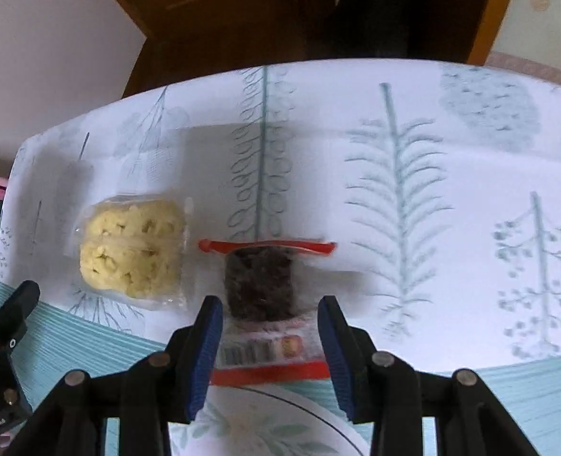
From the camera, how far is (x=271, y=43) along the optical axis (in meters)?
1.000

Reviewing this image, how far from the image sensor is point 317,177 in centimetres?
17.0

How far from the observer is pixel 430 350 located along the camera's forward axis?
13.5 centimetres

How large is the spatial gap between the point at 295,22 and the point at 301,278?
4.022 feet

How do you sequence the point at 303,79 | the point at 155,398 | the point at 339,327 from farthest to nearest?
the point at 303,79
the point at 339,327
the point at 155,398

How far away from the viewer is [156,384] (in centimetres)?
6.6

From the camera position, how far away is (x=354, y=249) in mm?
157

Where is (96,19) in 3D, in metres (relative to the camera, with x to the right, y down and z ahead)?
(-0.752, -0.868, 0.788)

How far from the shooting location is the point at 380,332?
0.473ft

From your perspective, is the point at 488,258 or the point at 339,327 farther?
the point at 488,258

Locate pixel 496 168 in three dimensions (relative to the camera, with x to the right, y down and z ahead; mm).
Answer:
(138, -38, 145)

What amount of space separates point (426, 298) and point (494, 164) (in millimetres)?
97

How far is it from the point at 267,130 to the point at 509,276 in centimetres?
17.9

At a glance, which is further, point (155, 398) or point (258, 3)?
point (258, 3)

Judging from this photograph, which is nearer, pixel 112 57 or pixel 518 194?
pixel 518 194

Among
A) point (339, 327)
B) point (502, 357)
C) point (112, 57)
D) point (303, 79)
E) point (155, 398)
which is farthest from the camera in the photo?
point (112, 57)

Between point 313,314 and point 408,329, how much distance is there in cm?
5.4

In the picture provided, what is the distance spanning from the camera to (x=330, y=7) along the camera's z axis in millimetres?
878

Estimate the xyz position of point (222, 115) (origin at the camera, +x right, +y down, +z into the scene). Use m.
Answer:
(-0.041, -0.081, 0.195)

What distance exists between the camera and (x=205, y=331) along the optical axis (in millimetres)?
93

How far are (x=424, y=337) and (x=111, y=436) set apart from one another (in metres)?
0.245

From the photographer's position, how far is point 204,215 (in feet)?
0.594

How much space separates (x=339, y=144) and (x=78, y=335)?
9.76 inches
